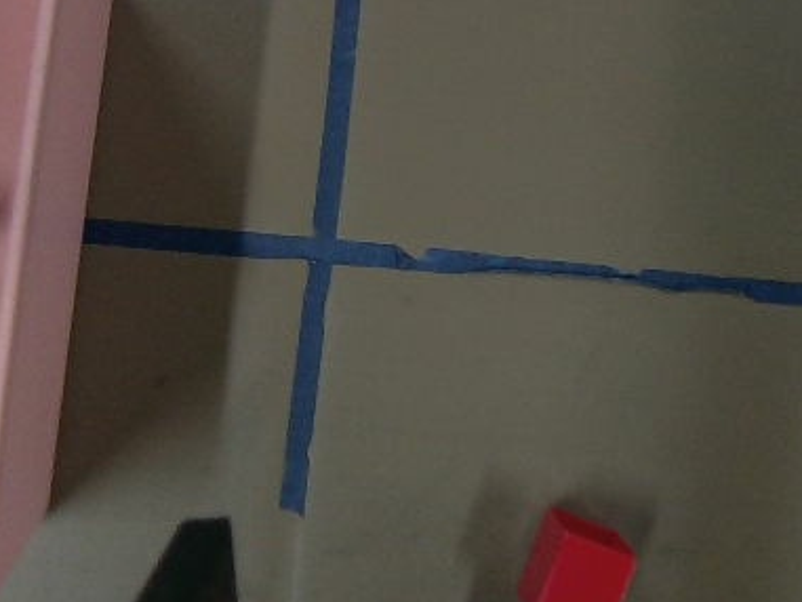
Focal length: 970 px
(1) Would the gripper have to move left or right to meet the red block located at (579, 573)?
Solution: Right.
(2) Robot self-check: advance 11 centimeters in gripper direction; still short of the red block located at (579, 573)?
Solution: Yes.
